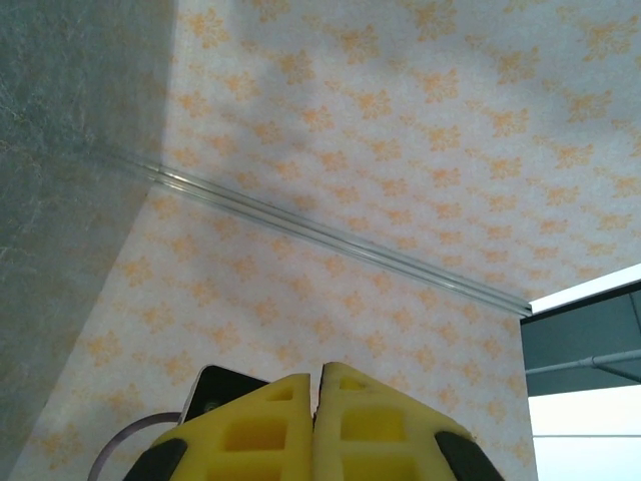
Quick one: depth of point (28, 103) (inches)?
9.3 in
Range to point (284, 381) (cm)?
8.3 cm
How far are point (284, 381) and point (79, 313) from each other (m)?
0.555 m
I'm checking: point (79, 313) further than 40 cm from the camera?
yes
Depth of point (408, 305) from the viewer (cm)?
90.8 cm
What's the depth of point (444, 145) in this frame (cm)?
62.1 cm
